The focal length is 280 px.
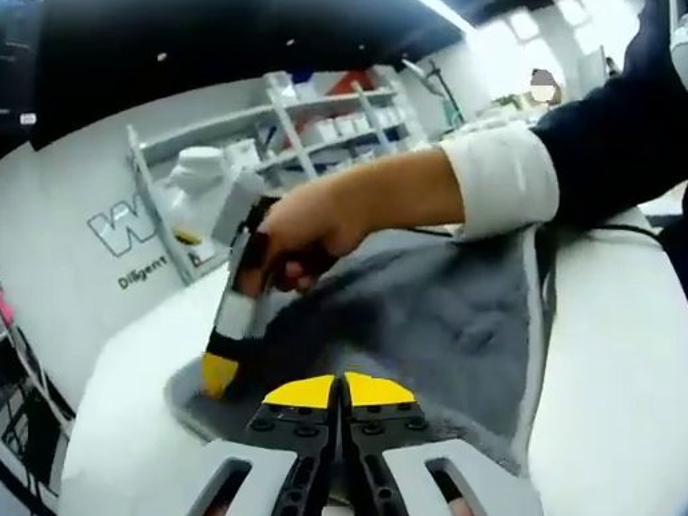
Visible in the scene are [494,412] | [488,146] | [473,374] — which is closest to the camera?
[494,412]

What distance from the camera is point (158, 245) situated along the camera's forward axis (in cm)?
225.4

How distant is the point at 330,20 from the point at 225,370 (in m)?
3.862

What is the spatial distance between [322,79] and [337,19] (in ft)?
4.245

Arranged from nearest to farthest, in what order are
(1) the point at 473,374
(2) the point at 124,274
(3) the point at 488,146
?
(1) the point at 473,374, (3) the point at 488,146, (2) the point at 124,274

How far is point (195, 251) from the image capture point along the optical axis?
220.1 cm

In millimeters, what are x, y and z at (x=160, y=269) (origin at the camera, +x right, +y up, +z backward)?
(-1698, -117, -2247)

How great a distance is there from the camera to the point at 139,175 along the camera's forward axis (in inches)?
82.96

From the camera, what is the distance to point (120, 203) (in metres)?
2.006

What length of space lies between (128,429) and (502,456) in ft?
1.071

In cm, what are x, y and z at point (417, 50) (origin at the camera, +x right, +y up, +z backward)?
(148.4, 403.6, -432.7)

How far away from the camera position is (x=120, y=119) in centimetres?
198.8

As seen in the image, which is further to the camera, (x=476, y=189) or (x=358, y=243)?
(x=358, y=243)

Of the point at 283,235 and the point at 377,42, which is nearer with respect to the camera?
the point at 283,235

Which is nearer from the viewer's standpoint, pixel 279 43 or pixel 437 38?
pixel 279 43

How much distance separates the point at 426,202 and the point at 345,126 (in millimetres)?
3460

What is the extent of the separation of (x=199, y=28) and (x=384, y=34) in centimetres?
293.6

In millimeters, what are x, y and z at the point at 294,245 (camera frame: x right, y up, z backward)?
(-38, 10, -217)

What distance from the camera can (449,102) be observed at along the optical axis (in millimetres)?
2001

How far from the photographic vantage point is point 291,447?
62 mm

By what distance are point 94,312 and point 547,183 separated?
2.782m

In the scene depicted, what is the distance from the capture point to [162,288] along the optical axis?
222.9 centimetres

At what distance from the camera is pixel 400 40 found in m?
3.793
